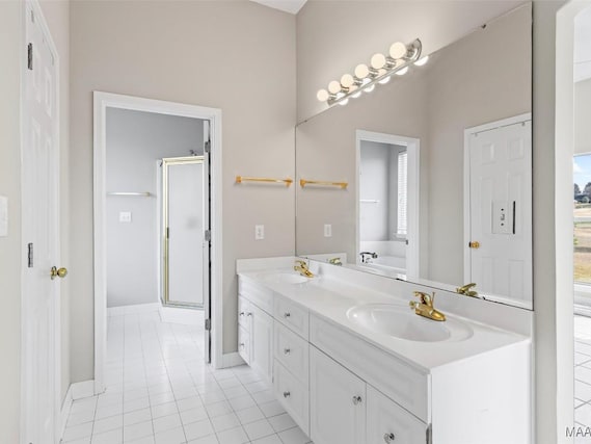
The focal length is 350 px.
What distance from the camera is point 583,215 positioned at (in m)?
4.03

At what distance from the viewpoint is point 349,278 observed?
2.30 m

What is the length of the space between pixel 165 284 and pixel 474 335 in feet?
11.6

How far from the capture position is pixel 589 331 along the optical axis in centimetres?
333

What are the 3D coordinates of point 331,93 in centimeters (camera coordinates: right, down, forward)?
(26, -93, 249)

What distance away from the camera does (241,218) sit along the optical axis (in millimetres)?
2809

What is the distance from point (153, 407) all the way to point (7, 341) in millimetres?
1424

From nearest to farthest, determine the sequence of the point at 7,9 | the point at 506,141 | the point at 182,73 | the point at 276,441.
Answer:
the point at 7,9 < the point at 506,141 < the point at 276,441 < the point at 182,73

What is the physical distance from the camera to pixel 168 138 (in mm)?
4345

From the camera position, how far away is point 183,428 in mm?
1969

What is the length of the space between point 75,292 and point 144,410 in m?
0.88

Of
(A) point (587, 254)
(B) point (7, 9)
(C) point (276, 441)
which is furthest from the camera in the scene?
(A) point (587, 254)

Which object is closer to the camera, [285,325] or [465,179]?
[465,179]

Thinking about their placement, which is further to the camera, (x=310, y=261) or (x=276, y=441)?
(x=310, y=261)

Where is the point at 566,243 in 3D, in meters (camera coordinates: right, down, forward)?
(0.97, 0.08, 1.23)

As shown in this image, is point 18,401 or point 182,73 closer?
point 18,401

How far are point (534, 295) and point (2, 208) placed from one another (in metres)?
1.76

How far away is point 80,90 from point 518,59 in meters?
2.49

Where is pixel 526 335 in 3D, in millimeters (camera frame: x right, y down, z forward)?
(852, 418, 1272)

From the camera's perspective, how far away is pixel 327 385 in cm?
155

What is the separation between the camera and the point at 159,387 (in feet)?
8.01

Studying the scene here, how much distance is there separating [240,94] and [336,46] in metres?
0.83

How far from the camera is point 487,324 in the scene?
1396mm
